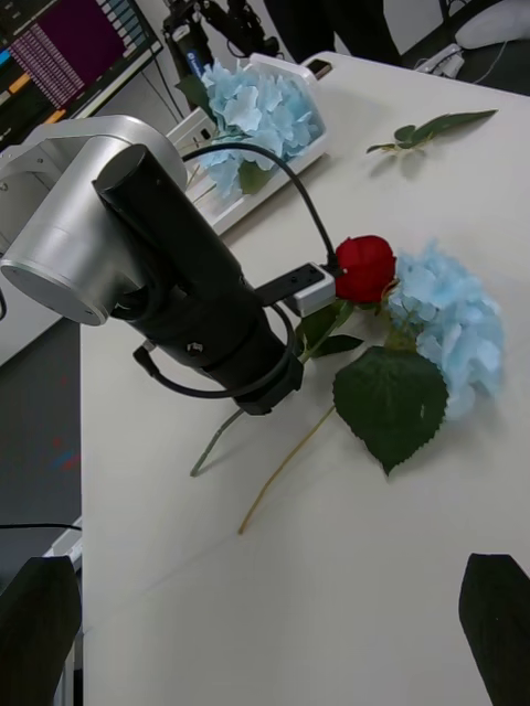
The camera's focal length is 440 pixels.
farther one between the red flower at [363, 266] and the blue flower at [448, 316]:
red flower
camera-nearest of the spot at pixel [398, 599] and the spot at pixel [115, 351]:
spot at pixel [398, 599]
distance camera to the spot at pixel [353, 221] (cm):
56
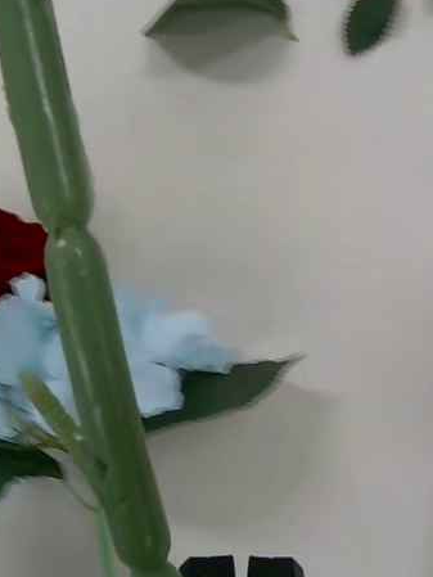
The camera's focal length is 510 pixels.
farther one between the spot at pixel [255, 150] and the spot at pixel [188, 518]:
spot at pixel [255, 150]
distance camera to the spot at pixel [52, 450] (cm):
29
